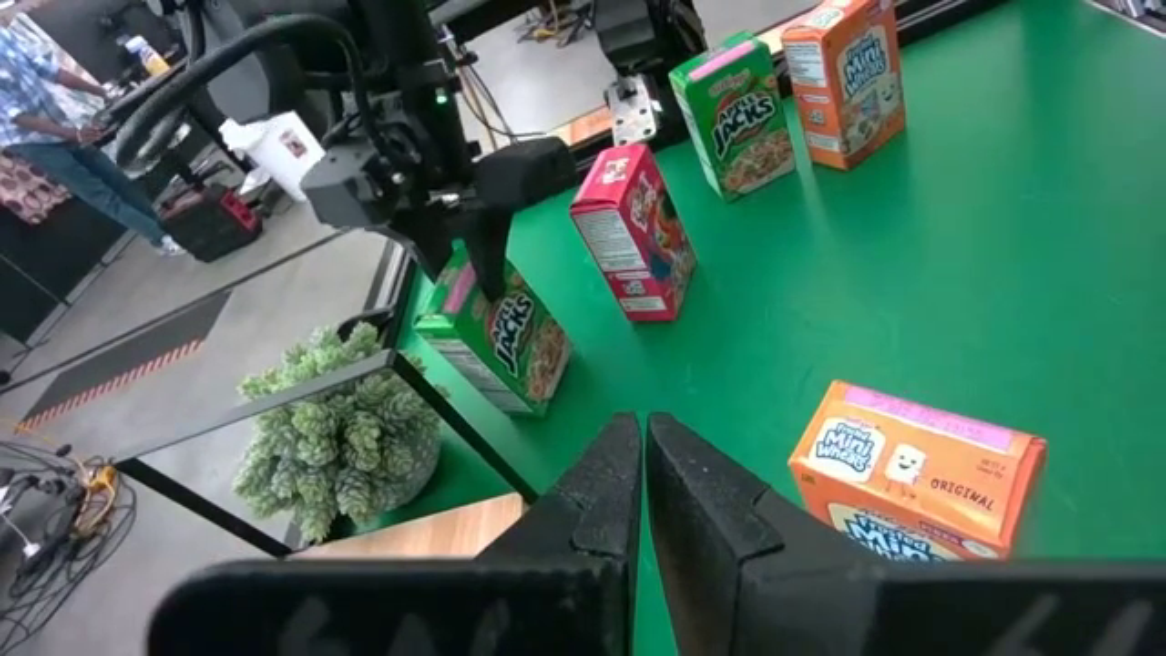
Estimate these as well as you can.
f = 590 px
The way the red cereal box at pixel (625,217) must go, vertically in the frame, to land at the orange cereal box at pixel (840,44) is up.
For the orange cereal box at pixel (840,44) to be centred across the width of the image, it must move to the left.
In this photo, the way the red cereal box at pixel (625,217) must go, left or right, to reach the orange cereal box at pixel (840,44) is right.
